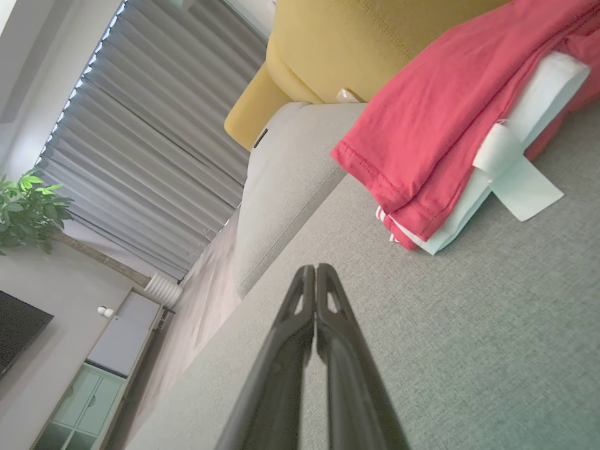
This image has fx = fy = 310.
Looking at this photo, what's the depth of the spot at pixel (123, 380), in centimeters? about 220.5cm
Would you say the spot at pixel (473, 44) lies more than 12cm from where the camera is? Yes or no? yes
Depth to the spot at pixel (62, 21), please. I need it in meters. about 3.056m
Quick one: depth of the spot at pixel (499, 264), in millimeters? about 164mm
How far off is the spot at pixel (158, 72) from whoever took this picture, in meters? about 3.373m
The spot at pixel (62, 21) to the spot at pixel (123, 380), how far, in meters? about 3.341m
